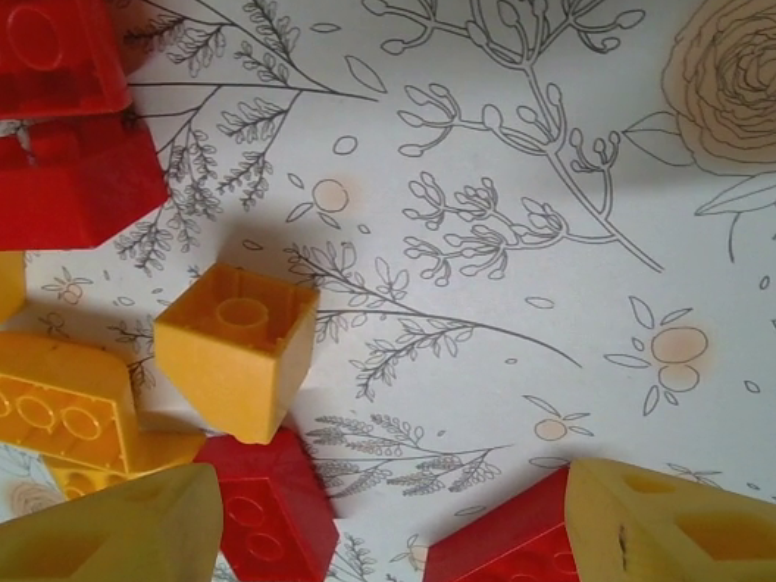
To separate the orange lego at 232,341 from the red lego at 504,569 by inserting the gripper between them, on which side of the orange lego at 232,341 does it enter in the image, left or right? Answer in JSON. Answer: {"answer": "right"}
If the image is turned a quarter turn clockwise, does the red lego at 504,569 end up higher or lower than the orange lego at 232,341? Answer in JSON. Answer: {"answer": "lower"}
